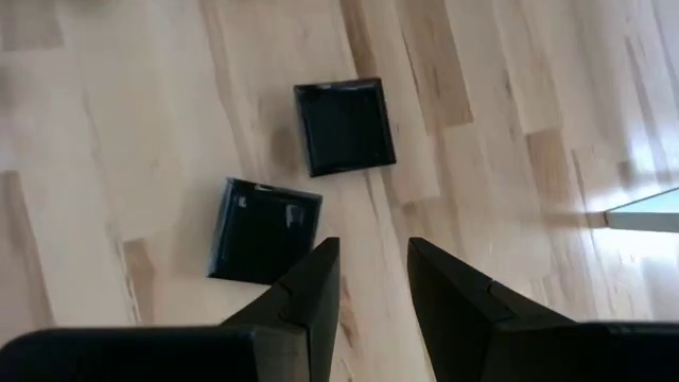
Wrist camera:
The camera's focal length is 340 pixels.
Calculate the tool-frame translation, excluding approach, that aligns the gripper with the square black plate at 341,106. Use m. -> 0.014 m left; 0.026 m up.
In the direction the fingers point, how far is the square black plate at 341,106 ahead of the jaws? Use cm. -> 15.4 cm.
